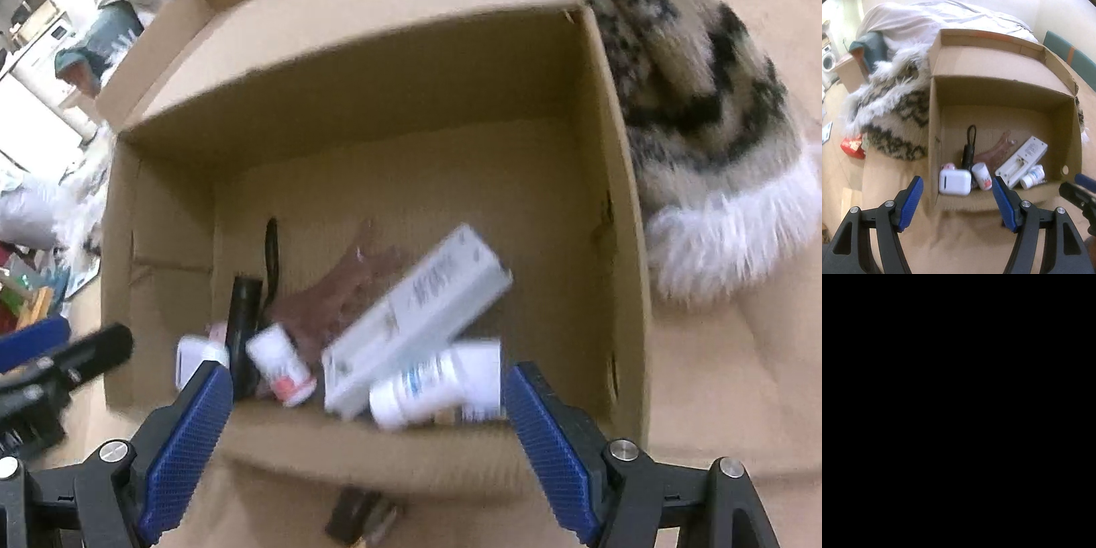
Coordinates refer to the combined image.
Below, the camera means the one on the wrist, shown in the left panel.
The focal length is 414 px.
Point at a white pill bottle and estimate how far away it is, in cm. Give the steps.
Pixel: (280, 363)
Edges: (260, 332), (303, 402)
Apparent span = sqrt((303 - 260)**2 + (402 - 332)**2) = 82 px
Actual span ~ 5.1 cm
Depth = focal length * actual span / apparent span = 414 * 5.1 / 82 = 25.7 cm
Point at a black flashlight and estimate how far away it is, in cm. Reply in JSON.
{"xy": [244, 317], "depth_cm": 26.1}
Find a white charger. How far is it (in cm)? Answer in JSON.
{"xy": [414, 317], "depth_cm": 20.6}
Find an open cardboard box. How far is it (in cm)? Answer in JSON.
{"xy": [623, 223], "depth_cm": 12.9}
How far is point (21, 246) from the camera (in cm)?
149.9
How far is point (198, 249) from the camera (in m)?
0.297
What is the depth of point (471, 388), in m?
0.200
